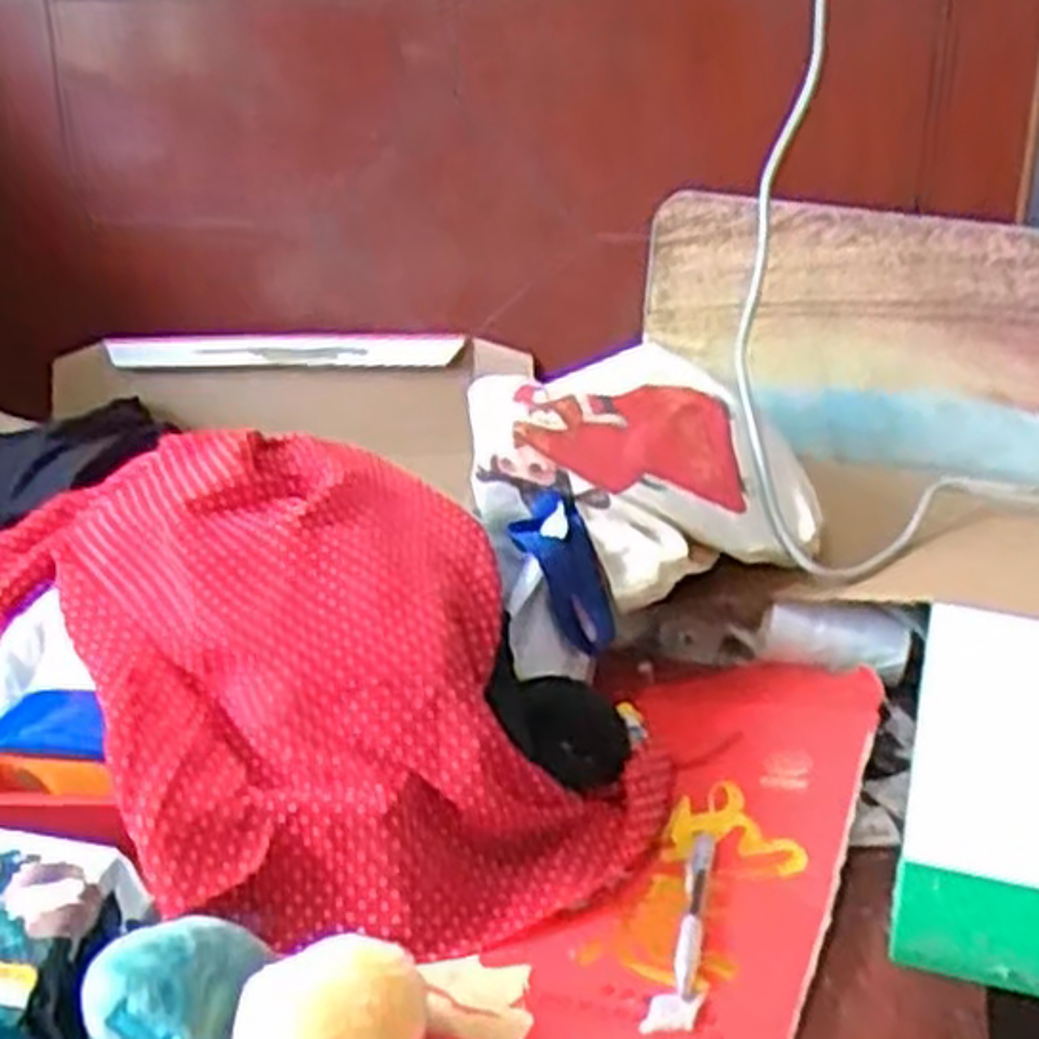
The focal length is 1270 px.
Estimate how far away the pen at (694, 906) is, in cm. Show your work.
Opposite edges: (705, 832), (682, 998)
Real span across the view ≈ 9.1 cm
Span in pixels = √((705 - 682)² + (998 - 832)²) = 168 px
Depth = focal length · real span / span in pixels = 1270 · 9.1 / 168 = 68.8 cm
